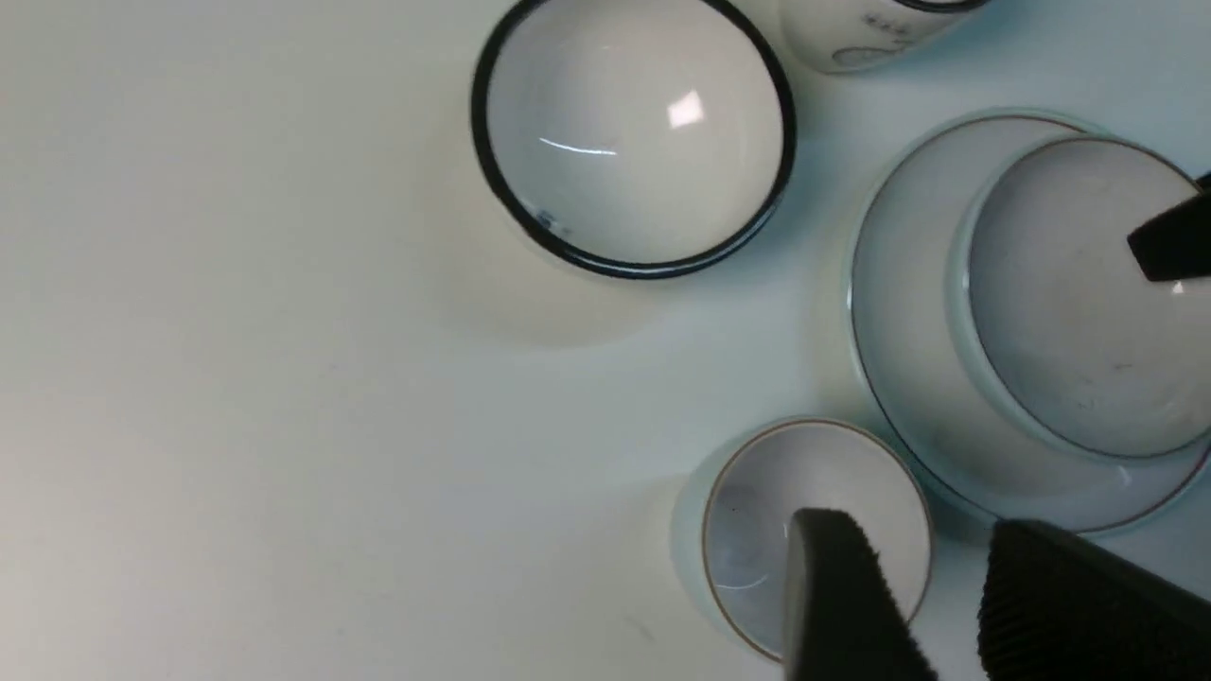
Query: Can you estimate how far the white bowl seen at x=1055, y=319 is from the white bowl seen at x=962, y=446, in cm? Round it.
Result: 7 cm
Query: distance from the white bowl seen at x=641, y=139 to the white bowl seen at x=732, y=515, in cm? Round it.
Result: 15 cm
